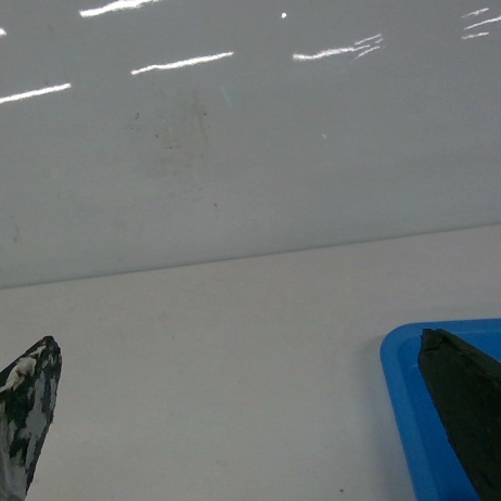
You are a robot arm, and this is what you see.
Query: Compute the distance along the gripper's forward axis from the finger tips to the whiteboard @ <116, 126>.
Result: 429 millimetres
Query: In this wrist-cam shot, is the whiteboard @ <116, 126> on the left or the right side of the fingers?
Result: Left
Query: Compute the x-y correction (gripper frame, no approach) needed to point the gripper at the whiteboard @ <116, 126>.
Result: Left 107 millimetres, down 62 millimetres
